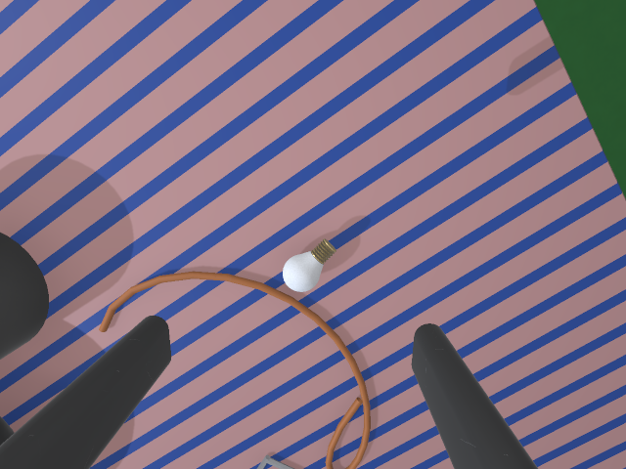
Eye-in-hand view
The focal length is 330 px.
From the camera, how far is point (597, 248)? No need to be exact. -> It's roughly 22 cm from the lens.
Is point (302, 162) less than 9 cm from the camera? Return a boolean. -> false
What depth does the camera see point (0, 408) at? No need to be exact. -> Its depth is about 25 cm.
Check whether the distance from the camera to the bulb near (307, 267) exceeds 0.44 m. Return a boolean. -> false
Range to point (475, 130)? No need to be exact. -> Looks like 20 cm.
